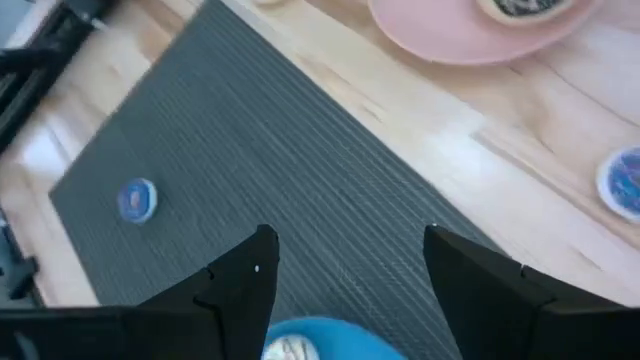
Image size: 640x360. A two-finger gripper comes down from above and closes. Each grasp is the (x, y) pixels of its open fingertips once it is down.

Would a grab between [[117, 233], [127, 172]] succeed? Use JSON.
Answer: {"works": false, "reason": "slips"}

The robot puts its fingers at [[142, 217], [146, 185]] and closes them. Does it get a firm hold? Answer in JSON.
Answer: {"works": false, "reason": "too_narrow"}

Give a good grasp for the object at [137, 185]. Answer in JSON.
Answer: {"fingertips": [[134, 230], [148, 172]]}

